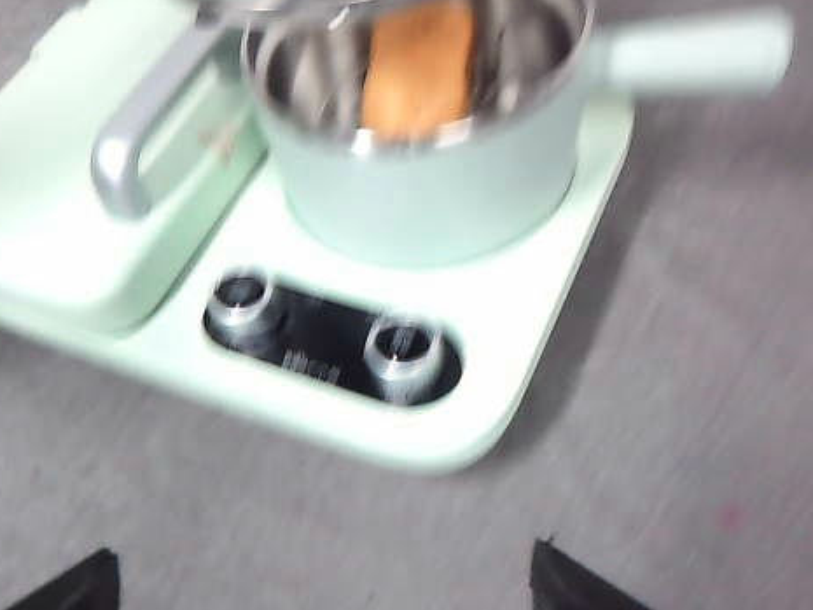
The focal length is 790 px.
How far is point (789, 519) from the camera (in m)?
0.35
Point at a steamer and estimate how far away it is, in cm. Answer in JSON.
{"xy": [423, 194], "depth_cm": 34.0}
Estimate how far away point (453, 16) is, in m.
0.35
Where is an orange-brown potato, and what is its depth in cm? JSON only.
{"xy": [420, 63], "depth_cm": 34.6}
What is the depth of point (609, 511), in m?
0.36
